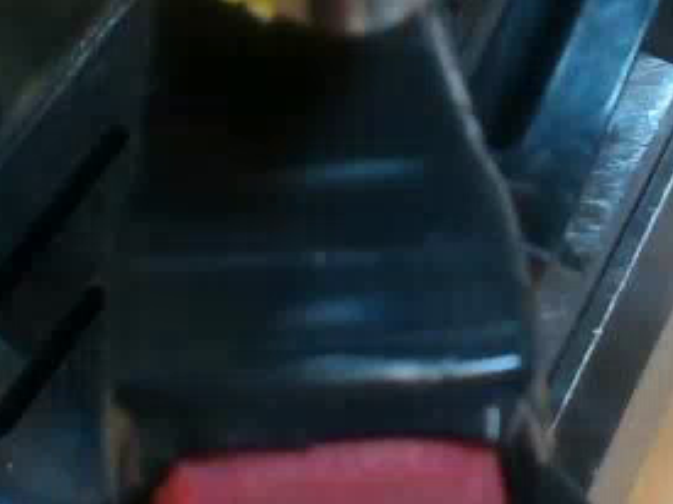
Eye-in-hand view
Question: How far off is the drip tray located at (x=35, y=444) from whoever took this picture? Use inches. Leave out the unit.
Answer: 9.7

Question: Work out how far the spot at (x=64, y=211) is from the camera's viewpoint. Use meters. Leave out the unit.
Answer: 0.271

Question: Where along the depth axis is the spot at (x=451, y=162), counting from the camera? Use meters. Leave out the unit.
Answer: 0.098

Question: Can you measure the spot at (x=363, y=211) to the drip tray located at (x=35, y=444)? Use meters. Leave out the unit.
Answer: 0.162

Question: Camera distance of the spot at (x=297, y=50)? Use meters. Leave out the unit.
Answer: 0.100

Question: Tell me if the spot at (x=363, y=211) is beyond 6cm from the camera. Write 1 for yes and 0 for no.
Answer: 1

